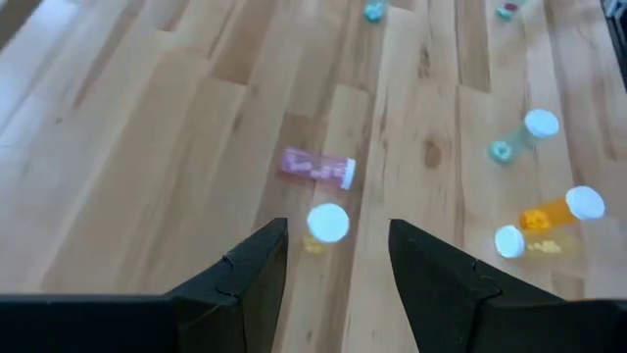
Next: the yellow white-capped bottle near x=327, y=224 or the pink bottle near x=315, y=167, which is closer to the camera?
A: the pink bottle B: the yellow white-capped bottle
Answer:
B: the yellow white-capped bottle
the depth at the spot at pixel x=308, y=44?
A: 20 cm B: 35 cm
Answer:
B: 35 cm
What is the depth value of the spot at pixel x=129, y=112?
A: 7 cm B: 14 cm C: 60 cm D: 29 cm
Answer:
D: 29 cm
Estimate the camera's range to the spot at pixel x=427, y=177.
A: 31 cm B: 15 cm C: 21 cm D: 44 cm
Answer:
A: 31 cm
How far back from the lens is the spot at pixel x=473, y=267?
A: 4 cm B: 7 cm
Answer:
B: 7 cm
